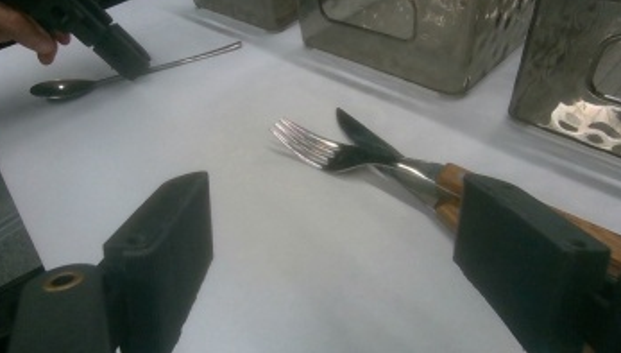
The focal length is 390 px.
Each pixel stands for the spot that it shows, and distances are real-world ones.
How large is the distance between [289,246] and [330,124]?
96 mm

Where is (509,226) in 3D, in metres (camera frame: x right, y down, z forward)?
(0.041, 0.010, 0.082)

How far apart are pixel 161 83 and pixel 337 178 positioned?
0.192m

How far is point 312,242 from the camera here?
19.1cm

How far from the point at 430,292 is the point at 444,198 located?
45mm

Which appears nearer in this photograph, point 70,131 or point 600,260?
point 600,260

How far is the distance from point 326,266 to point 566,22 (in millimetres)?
156

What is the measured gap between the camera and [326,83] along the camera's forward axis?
29.0 centimetres

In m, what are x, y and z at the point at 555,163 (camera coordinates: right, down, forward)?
(0.128, -0.007, 0.206)

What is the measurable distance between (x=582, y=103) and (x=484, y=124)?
0.051 m

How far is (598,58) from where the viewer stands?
0.583ft

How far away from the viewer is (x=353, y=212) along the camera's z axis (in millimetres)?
201

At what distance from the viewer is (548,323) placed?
0.071 metres

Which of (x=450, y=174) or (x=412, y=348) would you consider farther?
(x=450, y=174)

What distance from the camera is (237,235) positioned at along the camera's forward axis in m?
0.200

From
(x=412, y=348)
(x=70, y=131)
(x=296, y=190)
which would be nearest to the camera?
(x=412, y=348)

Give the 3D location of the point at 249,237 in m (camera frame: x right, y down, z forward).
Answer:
(-0.031, 0.031, 0.198)

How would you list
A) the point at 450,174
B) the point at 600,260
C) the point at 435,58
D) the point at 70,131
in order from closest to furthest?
the point at 600,260, the point at 450,174, the point at 435,58, the point at 70,131

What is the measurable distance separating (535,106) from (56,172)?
300 mm

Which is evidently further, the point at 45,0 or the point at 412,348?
the point at 45,0

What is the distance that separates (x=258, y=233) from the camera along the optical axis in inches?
7.84

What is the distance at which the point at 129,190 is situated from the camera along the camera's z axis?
23.4 cm

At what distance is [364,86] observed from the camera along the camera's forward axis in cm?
28.0
